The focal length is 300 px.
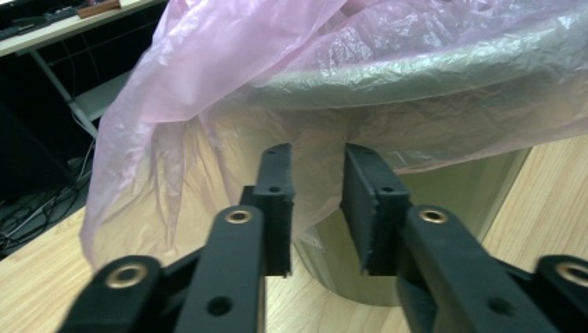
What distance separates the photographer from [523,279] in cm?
6.2

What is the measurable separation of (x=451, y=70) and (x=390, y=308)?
0.195 metres

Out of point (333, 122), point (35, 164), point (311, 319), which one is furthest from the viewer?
point (35, 164)

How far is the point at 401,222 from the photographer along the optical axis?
0.254 ft

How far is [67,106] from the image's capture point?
158.8 centimetres

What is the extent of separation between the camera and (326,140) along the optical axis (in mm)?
115

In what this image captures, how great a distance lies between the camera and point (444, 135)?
9.9 cm

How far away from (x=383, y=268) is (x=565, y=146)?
340 mm

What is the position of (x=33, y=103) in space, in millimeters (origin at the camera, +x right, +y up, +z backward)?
(-1308, 319, -1500)

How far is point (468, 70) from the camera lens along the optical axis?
0.273 ft

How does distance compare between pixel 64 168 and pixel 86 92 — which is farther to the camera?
pixel 86 92

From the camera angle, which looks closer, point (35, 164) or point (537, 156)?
point (537, 156)

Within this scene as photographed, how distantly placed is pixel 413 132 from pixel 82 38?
6.605 feet

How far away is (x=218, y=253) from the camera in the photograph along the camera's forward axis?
0.202 ft

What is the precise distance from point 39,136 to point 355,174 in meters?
1.682

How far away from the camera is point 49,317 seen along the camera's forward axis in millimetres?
283

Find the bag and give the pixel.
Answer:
[208, 139]

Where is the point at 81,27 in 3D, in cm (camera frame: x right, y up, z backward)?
(-84.6, 55.5, -118.5)
